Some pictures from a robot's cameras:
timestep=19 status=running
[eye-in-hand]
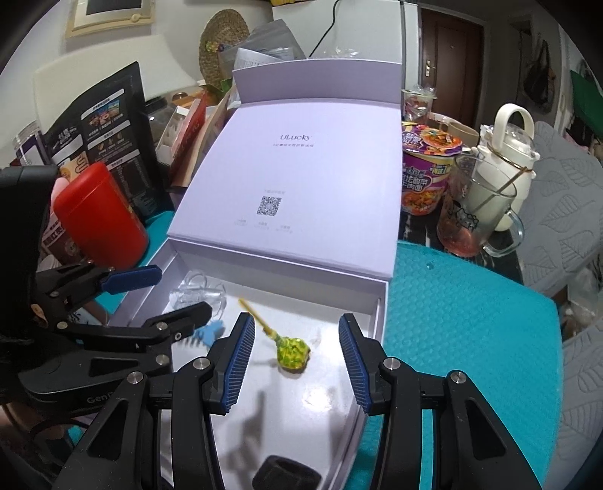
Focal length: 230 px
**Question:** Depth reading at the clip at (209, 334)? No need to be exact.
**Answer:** 194 millimeters

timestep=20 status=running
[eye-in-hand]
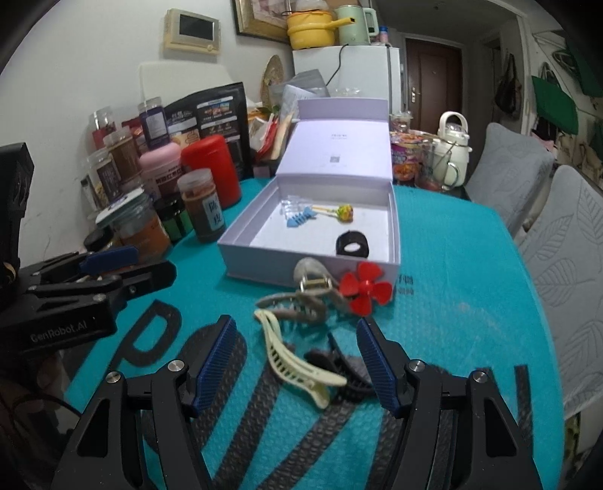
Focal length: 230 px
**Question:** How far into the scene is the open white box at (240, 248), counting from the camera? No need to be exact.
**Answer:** 276 millimeters

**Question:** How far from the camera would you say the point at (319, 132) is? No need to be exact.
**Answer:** 476 millimeters

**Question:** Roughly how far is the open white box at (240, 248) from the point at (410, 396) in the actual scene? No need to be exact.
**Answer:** 245 millimeters

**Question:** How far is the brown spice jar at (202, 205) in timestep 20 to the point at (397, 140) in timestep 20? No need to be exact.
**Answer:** 457 millimeters

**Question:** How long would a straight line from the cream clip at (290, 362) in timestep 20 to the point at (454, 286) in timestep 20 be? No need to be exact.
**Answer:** 231 millimeters

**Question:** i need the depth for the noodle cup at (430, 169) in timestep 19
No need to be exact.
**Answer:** 235 millimeters

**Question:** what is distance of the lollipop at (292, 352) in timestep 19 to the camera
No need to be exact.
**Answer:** 168 millimeters

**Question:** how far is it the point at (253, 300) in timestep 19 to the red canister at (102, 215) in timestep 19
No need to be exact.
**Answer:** 222 millimeters

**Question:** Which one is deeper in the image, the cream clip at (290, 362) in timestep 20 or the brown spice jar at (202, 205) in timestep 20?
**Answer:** the brown spice jar

